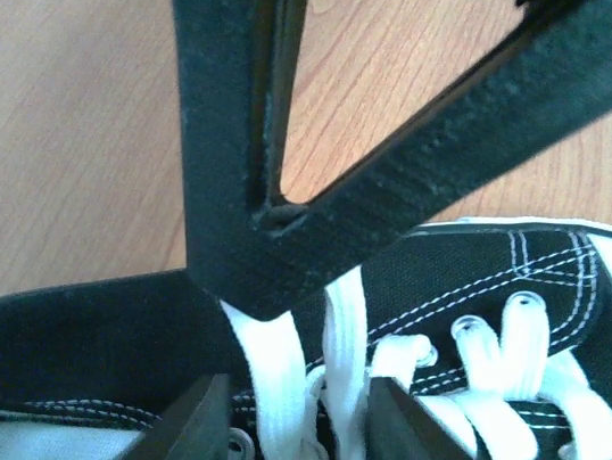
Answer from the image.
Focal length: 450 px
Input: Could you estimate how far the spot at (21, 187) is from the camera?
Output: Depth: 17.3cm.
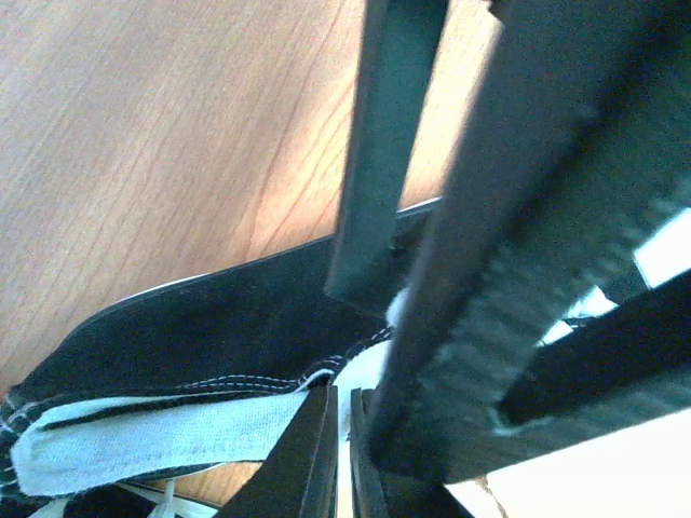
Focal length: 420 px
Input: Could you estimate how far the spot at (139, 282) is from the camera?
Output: Depth: 16.7cm.
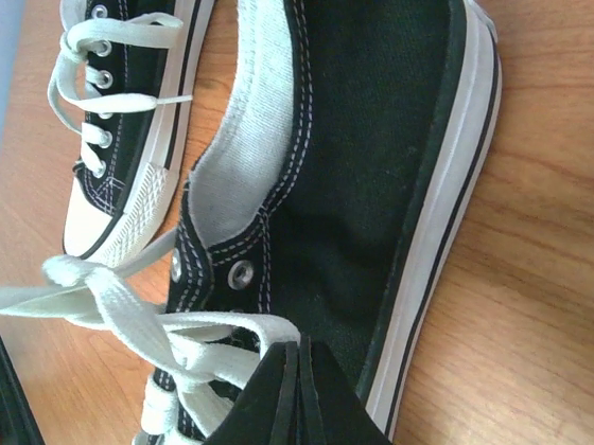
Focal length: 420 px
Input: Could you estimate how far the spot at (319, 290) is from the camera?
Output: Depth: 12.5cm.
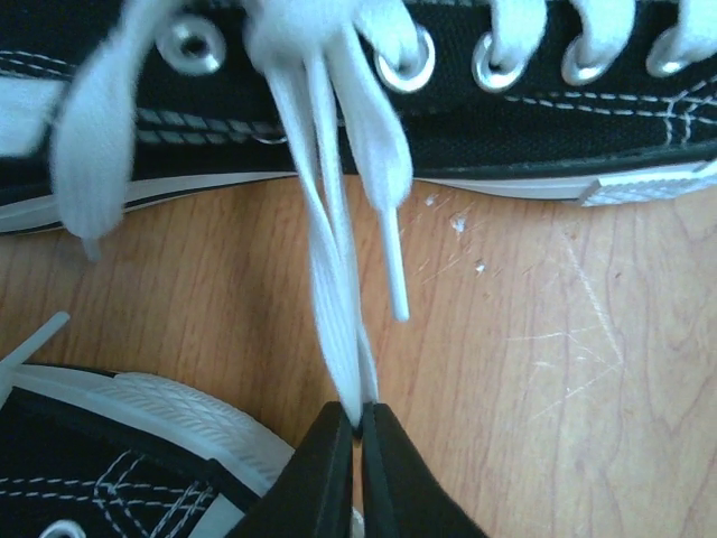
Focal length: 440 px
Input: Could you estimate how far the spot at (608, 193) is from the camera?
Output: Depth: 9.3cm.
